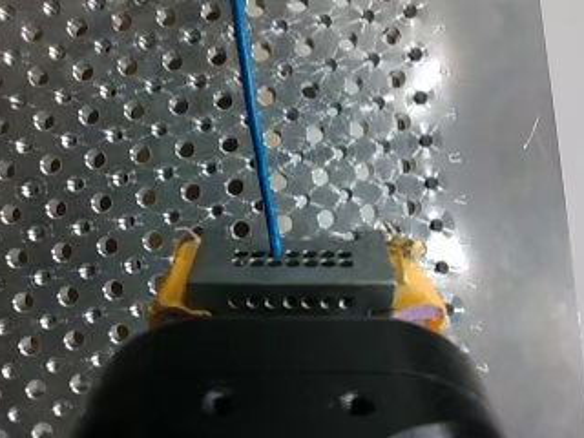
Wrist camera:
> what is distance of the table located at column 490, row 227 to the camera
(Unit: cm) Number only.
26.9
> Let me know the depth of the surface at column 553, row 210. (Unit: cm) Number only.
27.1
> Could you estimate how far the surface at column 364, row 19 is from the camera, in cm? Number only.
26.6
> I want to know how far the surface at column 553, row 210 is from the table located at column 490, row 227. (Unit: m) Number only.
0.033
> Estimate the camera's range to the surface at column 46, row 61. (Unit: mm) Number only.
263
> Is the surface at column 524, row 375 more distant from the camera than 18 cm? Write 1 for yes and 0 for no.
1
